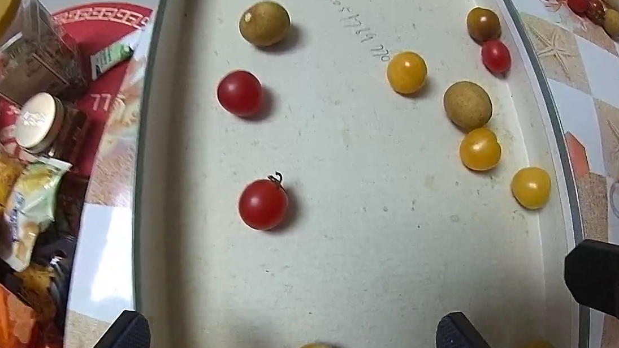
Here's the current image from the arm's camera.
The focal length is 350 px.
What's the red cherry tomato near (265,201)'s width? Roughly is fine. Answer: I'd say 22 mm.
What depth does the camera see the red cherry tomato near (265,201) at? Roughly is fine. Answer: 148 mm or so.
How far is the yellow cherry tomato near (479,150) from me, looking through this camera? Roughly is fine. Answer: I'd say 153 mm.
